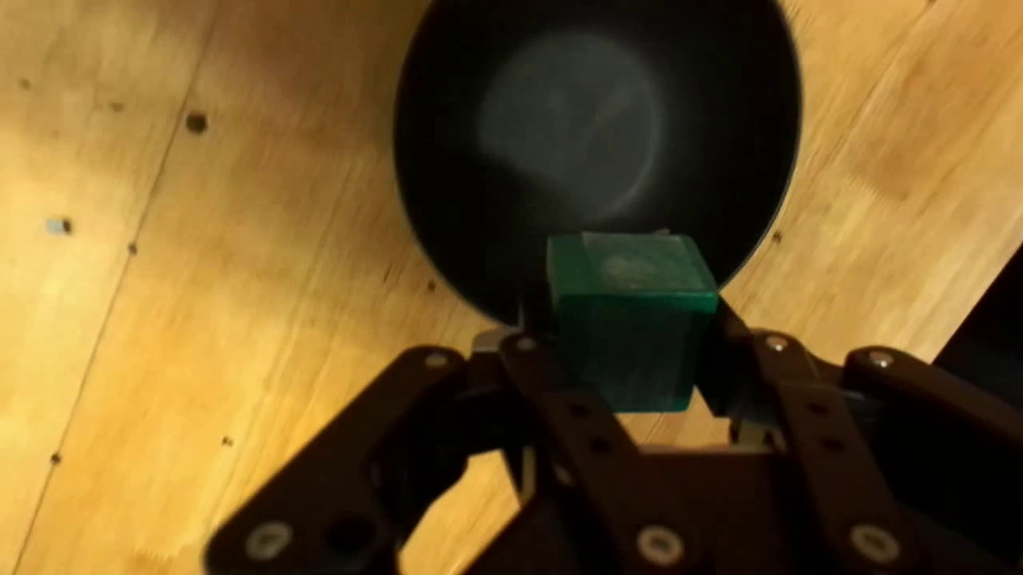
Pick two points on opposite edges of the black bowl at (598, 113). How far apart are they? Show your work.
Physical size ≈ 17.7 cm
Edges: (396, 161), (793, 161)
Size in pixels = 793 − 396 = 397 px
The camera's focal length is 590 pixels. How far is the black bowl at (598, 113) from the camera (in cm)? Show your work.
Depth = focal length × physical size / size in pixels = 590 × 17.7 / 397 = 26.3 cm
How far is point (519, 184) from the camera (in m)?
0.290
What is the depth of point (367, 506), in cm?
8.2
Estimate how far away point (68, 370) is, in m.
0.300
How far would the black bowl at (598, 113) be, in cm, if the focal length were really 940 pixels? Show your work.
Depth = focal length × physical size / size in pixels = 940 × 17.7 / 397 = 41.9 cm
